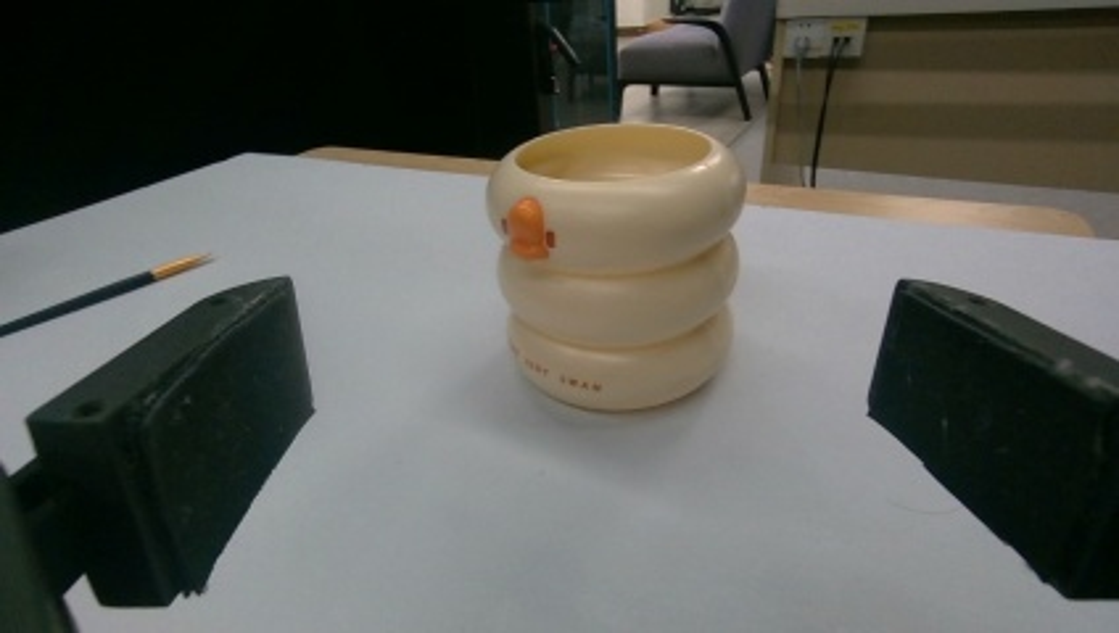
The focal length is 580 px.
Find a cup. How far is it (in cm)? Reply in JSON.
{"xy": [616, 265], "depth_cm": 20.1}
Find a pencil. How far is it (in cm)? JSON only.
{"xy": [98, 294], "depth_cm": 37.8}
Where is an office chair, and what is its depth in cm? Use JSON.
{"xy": [692, 54], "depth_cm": 316.1}
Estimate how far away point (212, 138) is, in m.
1.313
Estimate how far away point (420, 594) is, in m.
0.181
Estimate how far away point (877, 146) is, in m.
1.378
